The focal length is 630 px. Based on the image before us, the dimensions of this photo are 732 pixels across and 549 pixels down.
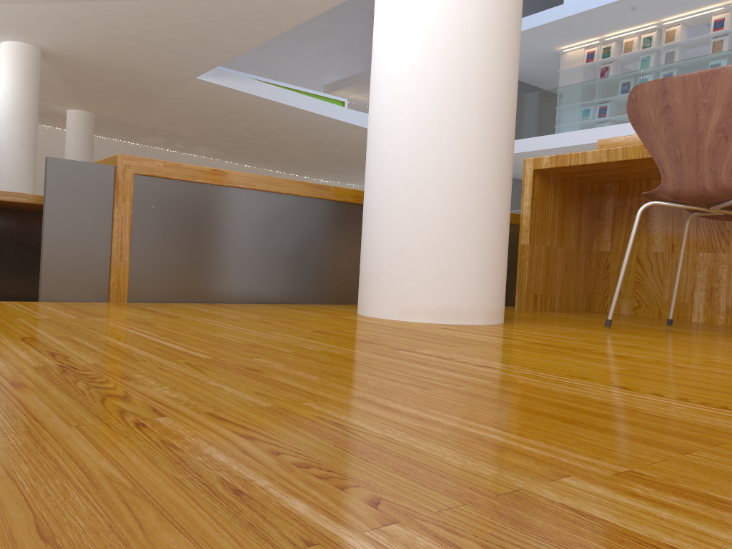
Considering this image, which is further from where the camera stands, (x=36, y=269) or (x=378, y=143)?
(x=36, y=269)

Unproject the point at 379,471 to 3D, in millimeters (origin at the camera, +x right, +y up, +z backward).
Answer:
(9, -134, -433)

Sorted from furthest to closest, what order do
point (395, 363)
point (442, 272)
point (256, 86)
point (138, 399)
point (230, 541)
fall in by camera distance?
1. point (256, 86)
2. point (442, 272)
3. point (395, 363)
4. point (138, 399)
5. point (230, 541)

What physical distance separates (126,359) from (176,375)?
0.13m

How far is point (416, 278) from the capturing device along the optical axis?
1666mm

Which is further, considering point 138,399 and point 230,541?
point 138,399

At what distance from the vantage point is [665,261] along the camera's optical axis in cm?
251

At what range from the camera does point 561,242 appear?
2608 millimetres

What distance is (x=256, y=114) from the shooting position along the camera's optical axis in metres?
9.97

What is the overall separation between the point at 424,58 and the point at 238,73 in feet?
25.6

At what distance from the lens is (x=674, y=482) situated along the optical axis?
45 centimetres

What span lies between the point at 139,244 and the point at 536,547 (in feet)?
5.45

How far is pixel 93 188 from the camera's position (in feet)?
5.63

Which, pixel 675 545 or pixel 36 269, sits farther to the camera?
pixel 36 269

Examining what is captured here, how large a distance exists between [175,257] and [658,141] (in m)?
1.41

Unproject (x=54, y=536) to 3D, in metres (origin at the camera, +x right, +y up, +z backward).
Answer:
(-0.15, -0.13, -0.31)

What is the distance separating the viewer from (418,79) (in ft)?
5.47

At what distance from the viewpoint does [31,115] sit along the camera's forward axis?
24.3 ft

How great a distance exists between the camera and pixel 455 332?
4.78ft

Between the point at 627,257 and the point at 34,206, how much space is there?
3069mm

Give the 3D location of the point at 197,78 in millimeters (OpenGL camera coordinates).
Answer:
(-2264, 2629, -8524)

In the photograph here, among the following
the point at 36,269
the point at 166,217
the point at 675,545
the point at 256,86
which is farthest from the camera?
the point at 256,86

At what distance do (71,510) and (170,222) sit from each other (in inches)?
62.7
